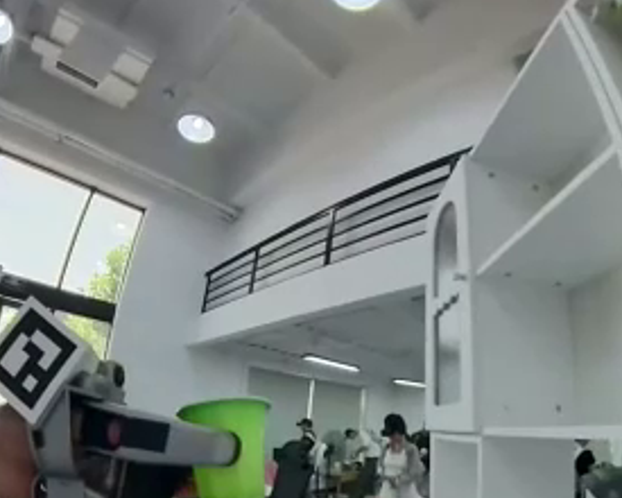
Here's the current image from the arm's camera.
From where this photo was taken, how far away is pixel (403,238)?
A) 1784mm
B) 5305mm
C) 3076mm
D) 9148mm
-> C) 3076mm
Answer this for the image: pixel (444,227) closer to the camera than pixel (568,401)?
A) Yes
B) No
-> B) No
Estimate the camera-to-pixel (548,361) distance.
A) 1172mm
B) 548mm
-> B) 548mm
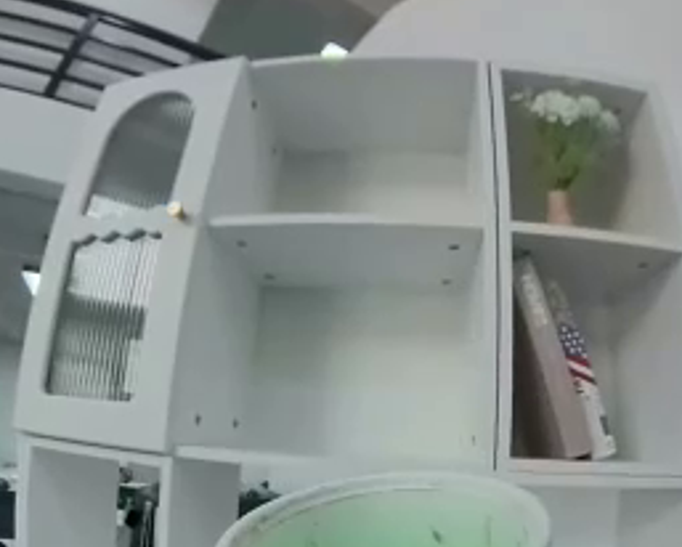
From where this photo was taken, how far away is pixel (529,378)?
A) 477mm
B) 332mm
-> A) 477mm
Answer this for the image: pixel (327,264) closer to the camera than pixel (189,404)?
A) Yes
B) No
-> B) No
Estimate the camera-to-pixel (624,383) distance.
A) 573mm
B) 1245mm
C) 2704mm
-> A) 573mm
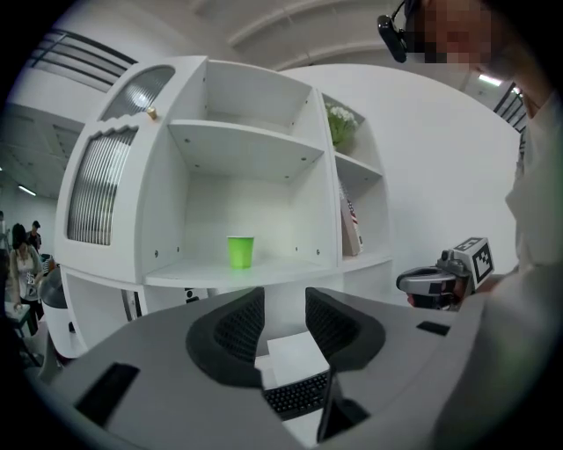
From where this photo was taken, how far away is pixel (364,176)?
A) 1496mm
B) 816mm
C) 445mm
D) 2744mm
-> C) 445mm
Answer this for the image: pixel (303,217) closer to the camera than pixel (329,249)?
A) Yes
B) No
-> B) No
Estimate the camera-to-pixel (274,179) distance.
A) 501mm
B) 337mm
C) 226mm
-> A) 501mm
